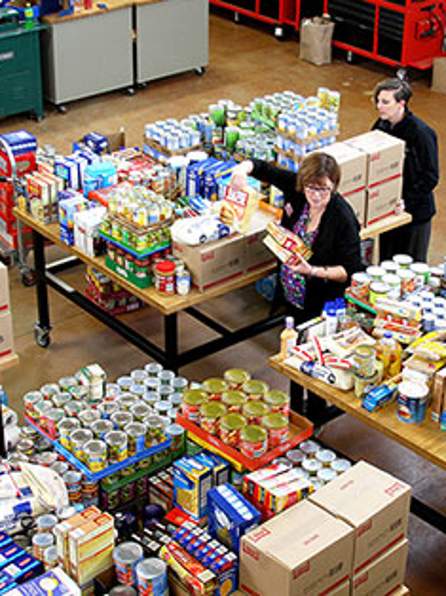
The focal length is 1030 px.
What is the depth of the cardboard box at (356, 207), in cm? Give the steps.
Opposite edges: (353, 191), (364, 227)
Physical size: about 24.7 cm
Size in the image = sqrt((364 - 353)^2 + (227 - 191)^2) = 38 px
Depth = focal length * physical size / size in the image = 1030 * 24.7 / 38 = 669.5 cm
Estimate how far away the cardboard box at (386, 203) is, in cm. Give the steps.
Opposite edges: (401, 175), (367, 224)
Physical size: about 39.8 cm
Size in the image = sqrt((401 - 367)^2 + (224 - 175)^2) = 60 px
Depth = focal length * physical size / size in the image = 1030 * 39.8 / 60 = 683.2 cm
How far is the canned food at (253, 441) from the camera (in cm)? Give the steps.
Opposite edges: (253, 424), (253, 458)
Physical size: about 15.1 cm
Size in the image = 458 - 424 = 34 px
Depth = focal length * physical size / size in the image = 1030 * 15.1 / 34 = 457.4 cm
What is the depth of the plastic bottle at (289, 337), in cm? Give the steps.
Opposite edges: (286, 317), (286, 358)
Physical size: about 21.6 cm
Size in the image = 358 - 317 = 41 px
Depth = focal length * physical size / size in the image = 1030 * 21.6 / 41 = 542.6 cm
